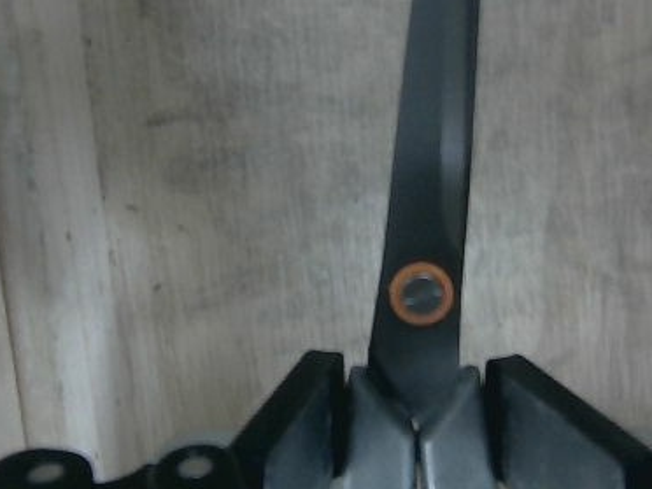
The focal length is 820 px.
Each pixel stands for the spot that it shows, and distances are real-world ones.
Between point (56,226) and point (67,107), the distance is 1.1 in.
From the lens, point (372,467) is about 5.6 in away.
The estimated distance from point (146,219) to point (581,340) is 4.4 in.
The estimated depth of point (642,177) from the camera is 7.7 in.
The 3D distance between point (642,177) and point (372,467) comes to 4.0 in.
The estimated depth of point (67,107) from the camera is 7.4 in.
